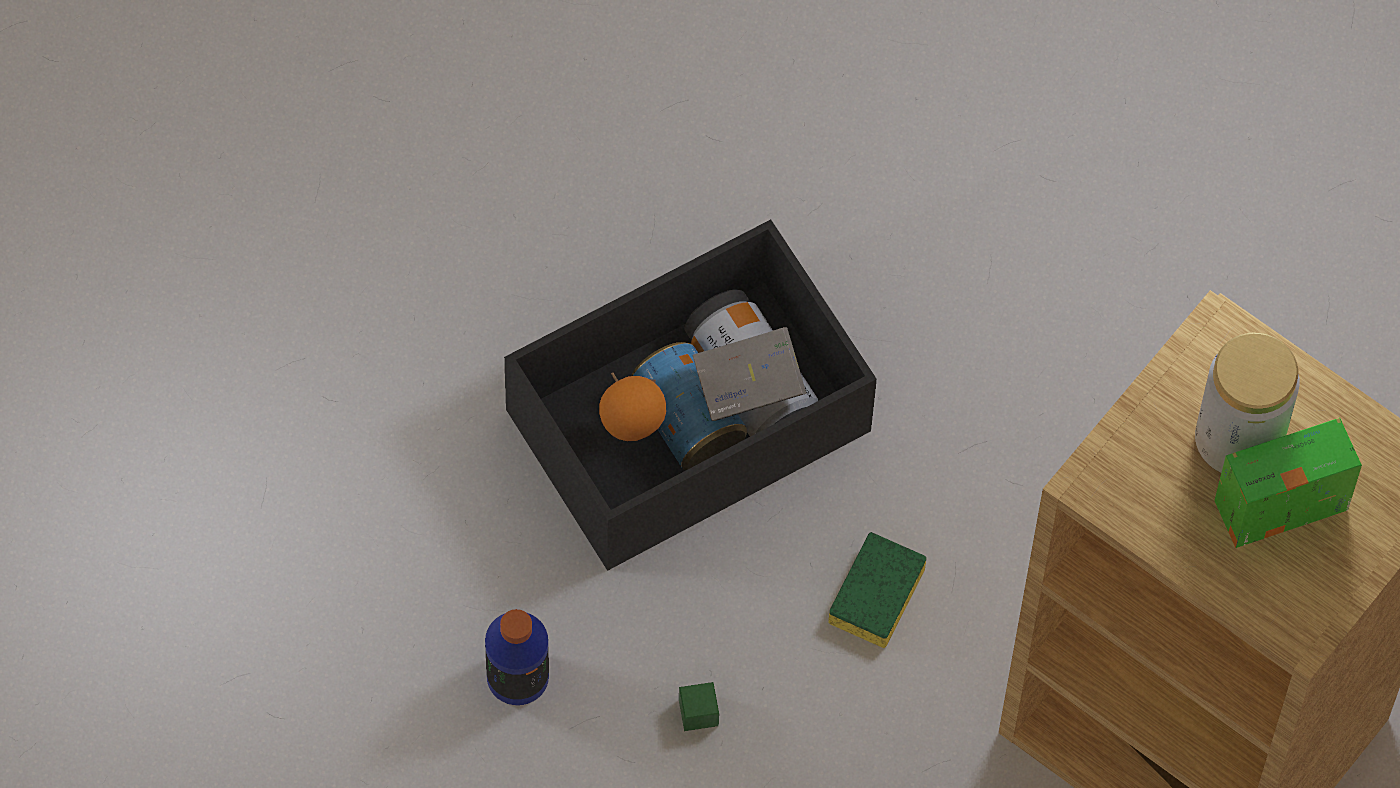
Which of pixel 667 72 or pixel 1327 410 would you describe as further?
pixel 667 72

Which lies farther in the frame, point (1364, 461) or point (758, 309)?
point (758, 309)

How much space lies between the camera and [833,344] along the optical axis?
530.2 centimetres

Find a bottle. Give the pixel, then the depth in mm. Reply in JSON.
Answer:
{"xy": [517, 657], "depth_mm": 5139}

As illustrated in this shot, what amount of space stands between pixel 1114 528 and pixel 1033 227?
81.4cm

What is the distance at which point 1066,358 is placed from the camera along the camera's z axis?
212.50 inches

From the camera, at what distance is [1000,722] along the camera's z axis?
17.060ft

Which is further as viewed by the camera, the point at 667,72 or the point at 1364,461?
the point at 667,72

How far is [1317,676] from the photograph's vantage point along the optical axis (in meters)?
4.665

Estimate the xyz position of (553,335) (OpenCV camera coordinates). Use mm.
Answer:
(-142, -57, 5265)

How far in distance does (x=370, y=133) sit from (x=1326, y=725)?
1.214 meters

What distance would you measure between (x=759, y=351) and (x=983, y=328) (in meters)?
0.283

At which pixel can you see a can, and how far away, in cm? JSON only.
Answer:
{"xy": [688, 407], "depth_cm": 528.3}

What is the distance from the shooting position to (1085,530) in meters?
4.891

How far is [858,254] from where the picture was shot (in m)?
5.443

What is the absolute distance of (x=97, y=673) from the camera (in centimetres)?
523.4

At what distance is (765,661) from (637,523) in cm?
18.4

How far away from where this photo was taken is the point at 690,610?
5.274 m

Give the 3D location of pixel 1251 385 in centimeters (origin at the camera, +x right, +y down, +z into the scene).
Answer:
(46.7, -0.7, 460.1)
